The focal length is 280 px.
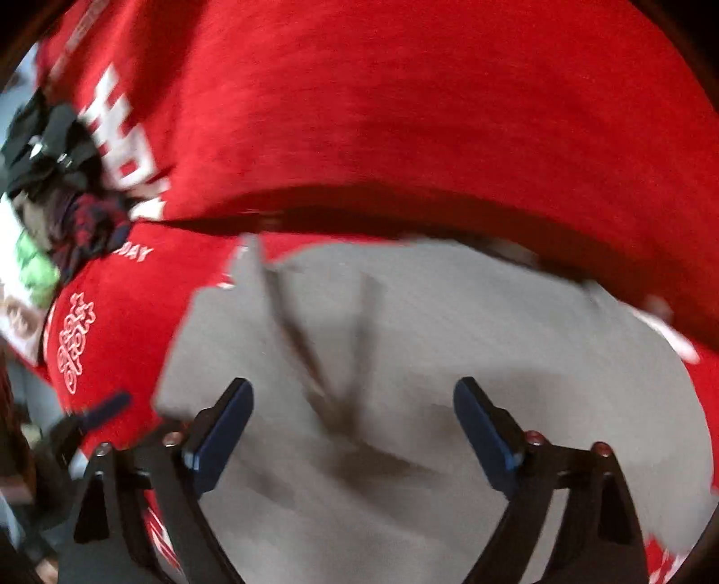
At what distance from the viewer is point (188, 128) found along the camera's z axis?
0.20 meters

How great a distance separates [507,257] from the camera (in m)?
0.23

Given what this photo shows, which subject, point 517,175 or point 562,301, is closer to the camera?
point 517,175

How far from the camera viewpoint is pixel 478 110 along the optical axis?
0.391 feet

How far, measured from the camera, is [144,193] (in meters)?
0.28

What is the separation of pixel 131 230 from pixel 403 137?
42.4 centimetres

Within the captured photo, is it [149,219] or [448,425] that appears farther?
[149,219]

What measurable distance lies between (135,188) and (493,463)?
457 mm

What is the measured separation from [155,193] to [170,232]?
0.06 meters

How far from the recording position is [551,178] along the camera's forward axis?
0.13m

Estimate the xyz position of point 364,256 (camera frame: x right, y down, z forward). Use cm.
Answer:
(0.8, -4.4, 25.4)

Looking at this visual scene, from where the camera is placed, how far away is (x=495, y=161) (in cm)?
14.4

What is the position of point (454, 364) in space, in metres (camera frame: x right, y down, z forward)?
(0.072, 0.045, 0.192)

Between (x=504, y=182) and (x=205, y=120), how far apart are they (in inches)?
9.93

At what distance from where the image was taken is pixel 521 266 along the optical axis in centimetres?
22.0

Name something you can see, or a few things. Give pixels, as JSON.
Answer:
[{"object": "shirt", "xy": [450, 360]}]

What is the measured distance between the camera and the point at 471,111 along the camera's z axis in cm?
12.2
